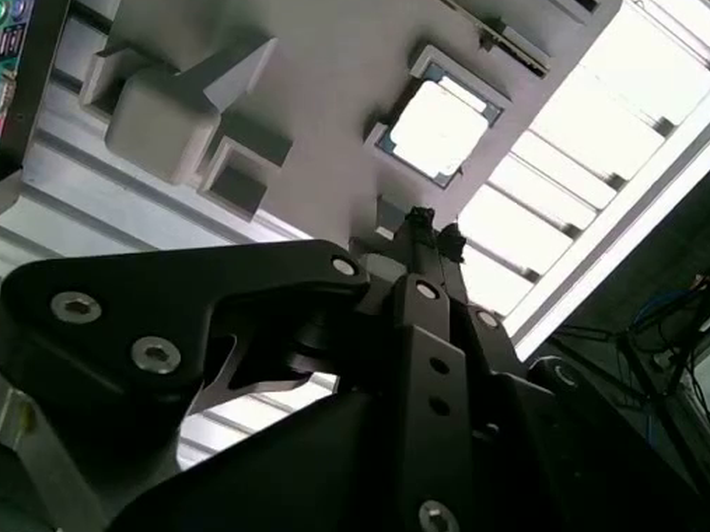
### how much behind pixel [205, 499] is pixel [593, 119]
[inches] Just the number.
10.1

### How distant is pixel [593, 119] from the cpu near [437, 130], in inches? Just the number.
3.7

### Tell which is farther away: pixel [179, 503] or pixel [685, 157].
pixel [685, 157]

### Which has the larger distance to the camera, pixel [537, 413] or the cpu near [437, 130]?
cpu near [437, 130]

